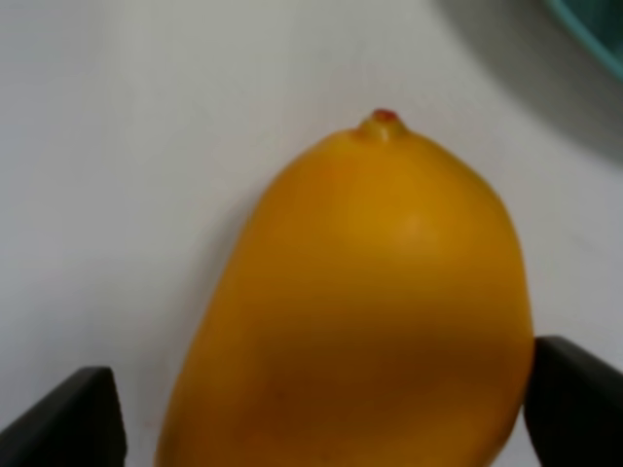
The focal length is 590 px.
The depth of pixel (x=504, y=113) is 15.9 centimetres.
In this photo, of pixel (x=276, y=166) and pixel (x=457, y=428), the more distant one is pixel (x=276, y=166).
In camera coordinates, pixel (x=151, y=248) has a depth of 17.7 centimetres.
Pixel (x=22, y=280) appears at a camera distance of 18.3 centimetres.
The distance from the camera to pixel (x=155, y=222) is 17.4 centimetres.
